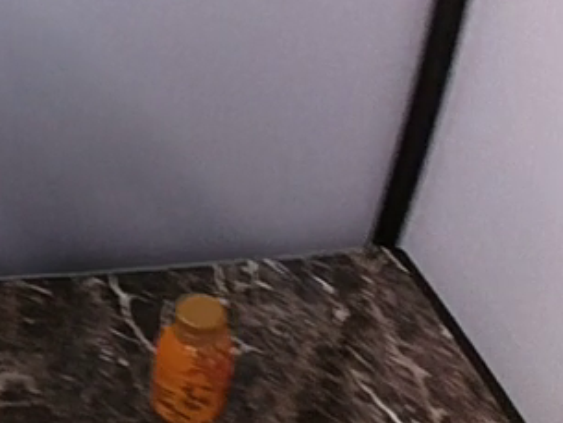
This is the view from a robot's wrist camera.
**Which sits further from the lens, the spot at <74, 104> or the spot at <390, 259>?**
spot at <390, 259>

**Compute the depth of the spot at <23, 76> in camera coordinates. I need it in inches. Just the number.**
21.8

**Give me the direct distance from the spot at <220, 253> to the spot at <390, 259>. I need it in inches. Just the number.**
8.3

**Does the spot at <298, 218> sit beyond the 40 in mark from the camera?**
no

